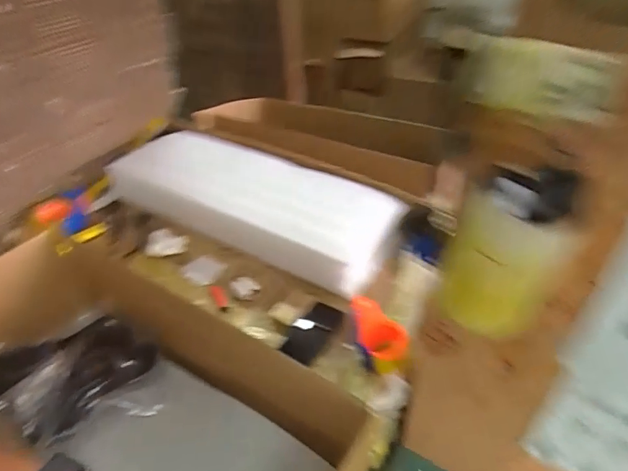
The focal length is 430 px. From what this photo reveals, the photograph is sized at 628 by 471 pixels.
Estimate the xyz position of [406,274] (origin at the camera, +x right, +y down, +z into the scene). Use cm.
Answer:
(20.1, 8.4, 93.2)

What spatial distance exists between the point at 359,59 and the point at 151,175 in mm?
1812

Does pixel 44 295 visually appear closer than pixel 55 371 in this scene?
No

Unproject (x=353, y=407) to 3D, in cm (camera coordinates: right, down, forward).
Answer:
(5.6, 24.4, 60.7)

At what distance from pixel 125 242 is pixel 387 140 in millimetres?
832

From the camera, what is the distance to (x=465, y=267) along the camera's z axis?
1.246ft

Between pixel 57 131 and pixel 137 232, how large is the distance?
329 millimetres

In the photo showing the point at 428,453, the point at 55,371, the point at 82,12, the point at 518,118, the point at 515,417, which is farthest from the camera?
the point at 82,12

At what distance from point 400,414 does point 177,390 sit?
0.438 metres

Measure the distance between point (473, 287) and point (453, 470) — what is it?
1.635 feet

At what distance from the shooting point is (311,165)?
3.708ft

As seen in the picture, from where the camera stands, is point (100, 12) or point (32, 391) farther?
point (100, 12)

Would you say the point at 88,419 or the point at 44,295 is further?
the point at 44,295

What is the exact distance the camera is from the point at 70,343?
0.924 meters

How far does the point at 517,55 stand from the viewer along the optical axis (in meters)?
0.325

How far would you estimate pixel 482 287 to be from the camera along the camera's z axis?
38.0 centimetres

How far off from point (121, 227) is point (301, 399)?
746 millimetres

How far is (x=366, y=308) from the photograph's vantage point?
0.847 metres

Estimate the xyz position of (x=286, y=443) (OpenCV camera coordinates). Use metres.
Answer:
(-0.049, 0.364, 0.750)

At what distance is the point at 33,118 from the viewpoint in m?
1.067

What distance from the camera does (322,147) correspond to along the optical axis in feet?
4.007

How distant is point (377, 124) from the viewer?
52.59 inches

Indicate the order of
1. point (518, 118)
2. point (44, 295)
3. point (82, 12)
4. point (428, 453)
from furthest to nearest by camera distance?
point (82, 12)
point (44, 295)
point (428, 453)
point (518, 118)
